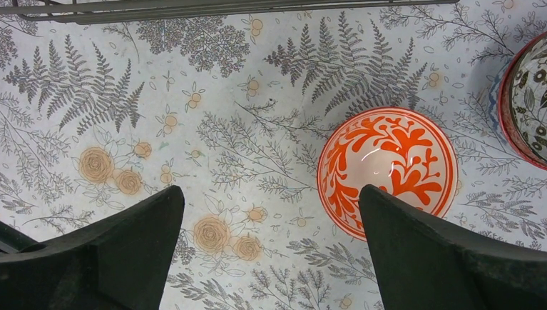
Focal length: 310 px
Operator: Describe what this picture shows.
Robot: Two dark gripper fingers are above a plant-printed surface holding an orange and white patterned bowl, with more patterned dishware at the right edge and part of a dark rack at the top.
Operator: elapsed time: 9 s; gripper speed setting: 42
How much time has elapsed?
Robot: 9 seconds
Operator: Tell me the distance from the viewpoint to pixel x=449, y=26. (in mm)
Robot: ~295 millimetres.
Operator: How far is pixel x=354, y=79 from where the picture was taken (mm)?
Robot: ~306 millimetres.
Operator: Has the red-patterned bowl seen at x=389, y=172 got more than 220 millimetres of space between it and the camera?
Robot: Yep.
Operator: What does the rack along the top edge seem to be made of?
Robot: It seems to be made of dark metal.
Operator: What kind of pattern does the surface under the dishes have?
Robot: It has a botanical print of ferns, leafy sprigs and small flowers.
